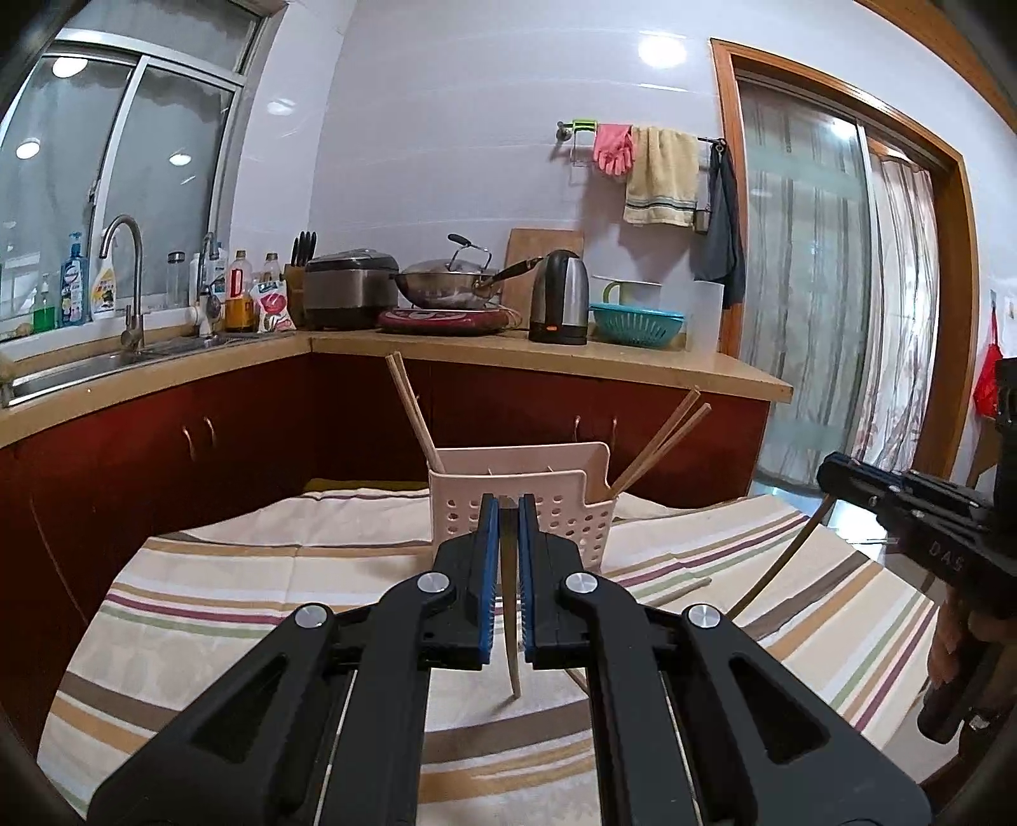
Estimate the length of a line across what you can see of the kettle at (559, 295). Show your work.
Physical span ≈ 13.4 cm
Opposite edges: (533, 294), (588, 298)
Span in pixels = √((588 − 533)² + (298 − 294)²) = 55 px
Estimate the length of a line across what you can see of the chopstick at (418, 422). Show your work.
Physical span ≈ 10.5 cm
Opposite edges: (392, 354), (437, 472)
Span in pixels = √((437 − 392)² + (472 − 354)²) = 126 px
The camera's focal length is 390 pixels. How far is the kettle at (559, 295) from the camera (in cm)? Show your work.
Distance = focal length × physical span ÷ span in pixels = 390 × 13.4 ÷ 55 = 95.0 cm
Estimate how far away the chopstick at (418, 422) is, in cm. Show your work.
Distance = focal length × physical span ÷ span in pixels = 390 × 10.5 ÷ 126 = 32.5 cm
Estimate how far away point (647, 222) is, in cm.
106.5
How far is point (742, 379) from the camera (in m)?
0.670
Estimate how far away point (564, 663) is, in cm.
6.7
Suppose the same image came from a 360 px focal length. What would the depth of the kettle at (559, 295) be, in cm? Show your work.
Distance = focal length × physical span ÷ span in pixels = 360 × 13.4 ÷ 55 = 87.7 cm
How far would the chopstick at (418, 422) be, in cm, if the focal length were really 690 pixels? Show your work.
Distance = focal length × physical span ÷ span in pixels = 690 × 10.5 ÷ 126 = 57.5 cm
